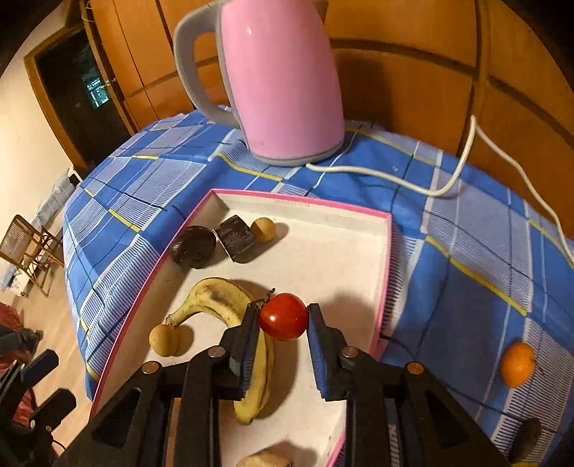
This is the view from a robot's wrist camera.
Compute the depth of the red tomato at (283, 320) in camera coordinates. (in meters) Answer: Estimated at 0.107 meters.
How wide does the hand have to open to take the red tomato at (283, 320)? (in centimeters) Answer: Somewhere near 2.5 centimeters.
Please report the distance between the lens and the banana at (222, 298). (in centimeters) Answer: Its depth is about 15.5 centimeters.
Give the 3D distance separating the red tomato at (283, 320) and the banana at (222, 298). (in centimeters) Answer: I'd say 6.5 centimeters.
